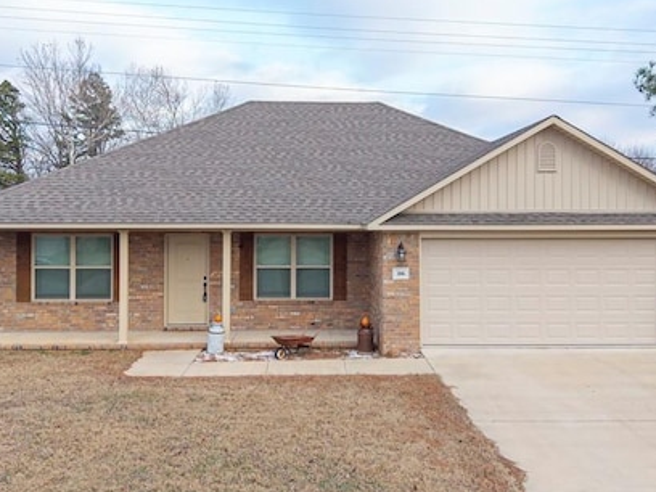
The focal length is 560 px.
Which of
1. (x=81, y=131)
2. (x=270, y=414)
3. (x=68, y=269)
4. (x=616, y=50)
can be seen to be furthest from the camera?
(x=81, y=131)

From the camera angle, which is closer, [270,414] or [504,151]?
[270,414]

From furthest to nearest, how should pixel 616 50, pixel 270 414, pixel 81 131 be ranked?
pixel 81 131
pixel 616 50
pixel 270 414

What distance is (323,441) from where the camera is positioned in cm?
618

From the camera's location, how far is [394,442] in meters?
6.15

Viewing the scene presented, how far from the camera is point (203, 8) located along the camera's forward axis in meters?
20.7

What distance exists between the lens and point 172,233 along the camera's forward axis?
38.9 feet

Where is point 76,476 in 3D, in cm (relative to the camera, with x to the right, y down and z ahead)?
(-232, 212, 526)

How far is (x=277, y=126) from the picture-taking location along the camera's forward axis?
14.7m

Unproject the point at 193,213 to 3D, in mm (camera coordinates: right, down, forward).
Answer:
(-2609, -649, 10923)

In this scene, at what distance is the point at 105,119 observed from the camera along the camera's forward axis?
97.6 feet

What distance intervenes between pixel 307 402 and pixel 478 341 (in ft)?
13.7

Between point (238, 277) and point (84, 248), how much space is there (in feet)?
10.7

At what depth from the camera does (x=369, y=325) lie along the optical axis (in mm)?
10680

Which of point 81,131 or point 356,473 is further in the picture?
point 81,131

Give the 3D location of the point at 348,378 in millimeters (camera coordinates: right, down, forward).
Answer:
(310, 2035, 8805)

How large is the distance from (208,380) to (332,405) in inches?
91.0

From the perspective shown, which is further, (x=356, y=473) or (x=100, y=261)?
(x=100, y=261)

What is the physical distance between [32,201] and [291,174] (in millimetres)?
5314

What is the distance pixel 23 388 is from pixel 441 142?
10.6 m

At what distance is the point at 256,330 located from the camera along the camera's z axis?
469 inches

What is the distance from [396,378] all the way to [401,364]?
2.87ft

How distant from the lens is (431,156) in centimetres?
1367
